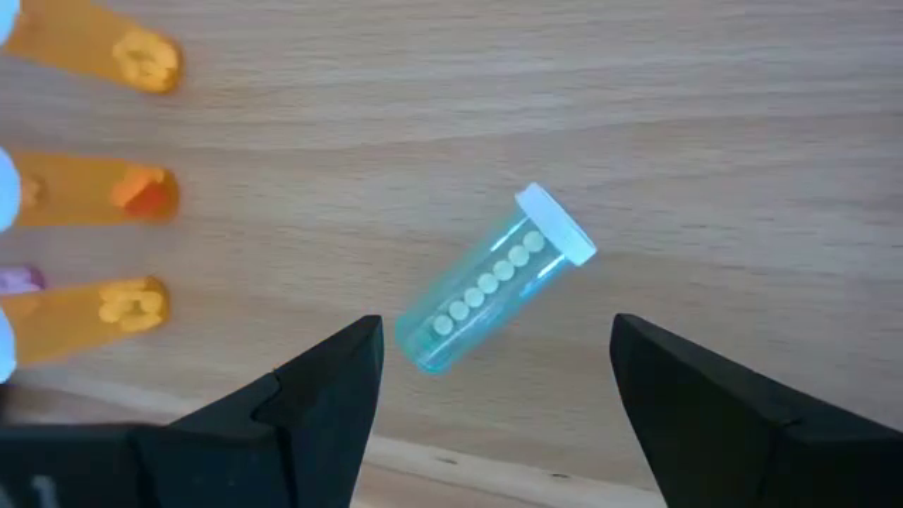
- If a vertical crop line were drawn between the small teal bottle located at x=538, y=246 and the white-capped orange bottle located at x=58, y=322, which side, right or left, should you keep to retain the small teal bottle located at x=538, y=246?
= right
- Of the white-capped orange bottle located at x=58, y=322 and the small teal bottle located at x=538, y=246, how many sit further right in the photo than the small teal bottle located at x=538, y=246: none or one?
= none
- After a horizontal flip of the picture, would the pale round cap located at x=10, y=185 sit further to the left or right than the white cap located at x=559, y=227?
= right
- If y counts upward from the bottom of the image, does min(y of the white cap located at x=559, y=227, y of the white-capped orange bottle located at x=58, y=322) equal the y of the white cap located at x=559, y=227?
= no
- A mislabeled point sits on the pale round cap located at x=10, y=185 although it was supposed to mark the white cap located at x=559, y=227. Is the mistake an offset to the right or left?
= left
